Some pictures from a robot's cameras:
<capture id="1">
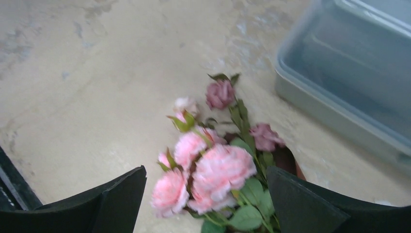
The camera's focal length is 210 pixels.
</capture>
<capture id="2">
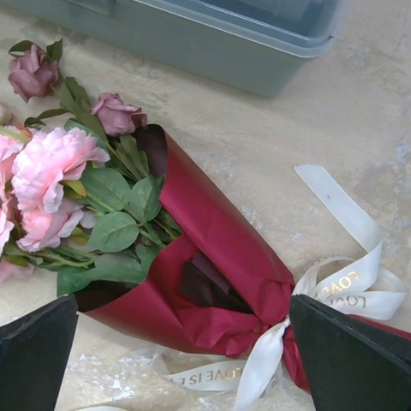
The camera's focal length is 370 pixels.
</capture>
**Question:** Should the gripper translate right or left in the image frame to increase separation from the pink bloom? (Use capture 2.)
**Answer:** Right.

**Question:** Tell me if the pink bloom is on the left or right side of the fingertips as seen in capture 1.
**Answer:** Right.

